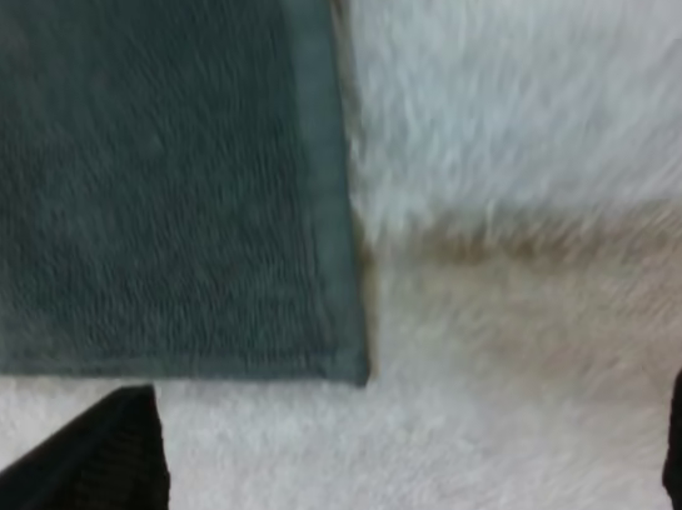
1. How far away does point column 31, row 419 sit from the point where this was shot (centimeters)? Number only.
25.1
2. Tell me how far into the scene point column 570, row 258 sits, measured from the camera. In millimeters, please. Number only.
175
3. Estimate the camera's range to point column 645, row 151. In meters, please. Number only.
0.165
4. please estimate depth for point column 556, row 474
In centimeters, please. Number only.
18.7
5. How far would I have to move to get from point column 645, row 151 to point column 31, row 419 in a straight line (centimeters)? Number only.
20.2
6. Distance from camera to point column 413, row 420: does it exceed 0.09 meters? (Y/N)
Y.
